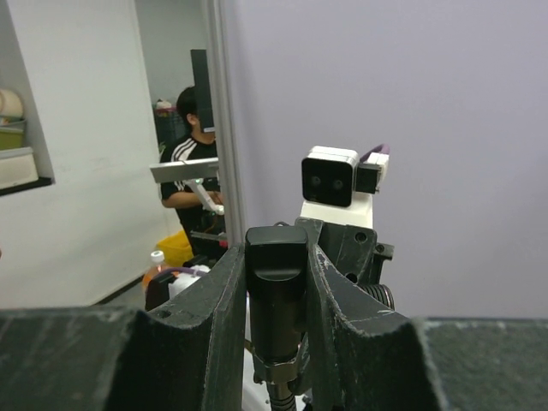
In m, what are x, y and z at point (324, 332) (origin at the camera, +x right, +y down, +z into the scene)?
(0.010, 0.027, 0.076)

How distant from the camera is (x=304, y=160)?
267 millimetres

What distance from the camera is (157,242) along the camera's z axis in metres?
2.95

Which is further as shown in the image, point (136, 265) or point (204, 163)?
point (136, 265)

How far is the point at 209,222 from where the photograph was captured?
1.71 metres

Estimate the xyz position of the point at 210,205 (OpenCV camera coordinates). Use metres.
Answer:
(-0.344, -0.028, 1.640)

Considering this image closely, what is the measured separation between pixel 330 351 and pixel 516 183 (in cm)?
57.6

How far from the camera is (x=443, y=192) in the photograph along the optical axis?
567mm

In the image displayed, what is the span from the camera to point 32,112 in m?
2.07

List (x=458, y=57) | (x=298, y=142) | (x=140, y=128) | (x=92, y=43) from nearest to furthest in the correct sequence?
(x=458, y=57), (x=298, y=142), (x=92, y=43), (x=140, y=128)

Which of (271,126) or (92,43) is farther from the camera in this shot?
(92,43)

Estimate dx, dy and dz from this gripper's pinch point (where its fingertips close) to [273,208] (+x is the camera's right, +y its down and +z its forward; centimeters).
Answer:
(-1.4, -2.3, 57.5)

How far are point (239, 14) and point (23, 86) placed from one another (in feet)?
6.79

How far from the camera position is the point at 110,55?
2.45 metres

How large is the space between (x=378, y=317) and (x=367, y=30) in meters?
0.58

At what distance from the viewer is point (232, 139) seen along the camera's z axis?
2.295ft

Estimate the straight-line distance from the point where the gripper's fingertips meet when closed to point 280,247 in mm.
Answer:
18

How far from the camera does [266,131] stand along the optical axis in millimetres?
676

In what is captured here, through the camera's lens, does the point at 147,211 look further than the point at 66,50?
Yes

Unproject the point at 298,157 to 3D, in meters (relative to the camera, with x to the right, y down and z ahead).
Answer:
(0.034, -0.105, 0.663)

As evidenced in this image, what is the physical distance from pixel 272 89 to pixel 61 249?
221.1 cm

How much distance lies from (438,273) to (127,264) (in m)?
2.59

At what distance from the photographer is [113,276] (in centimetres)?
258.7

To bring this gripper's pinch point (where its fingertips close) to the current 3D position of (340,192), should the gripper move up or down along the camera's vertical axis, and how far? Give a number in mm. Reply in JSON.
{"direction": "up", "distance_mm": 33}

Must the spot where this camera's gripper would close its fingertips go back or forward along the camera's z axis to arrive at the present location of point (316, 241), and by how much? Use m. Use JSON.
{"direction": "forward", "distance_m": 0.095}

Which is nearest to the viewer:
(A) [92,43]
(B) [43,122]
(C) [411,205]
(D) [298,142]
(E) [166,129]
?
(C) [411,205]

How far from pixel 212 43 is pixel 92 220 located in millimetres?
2184
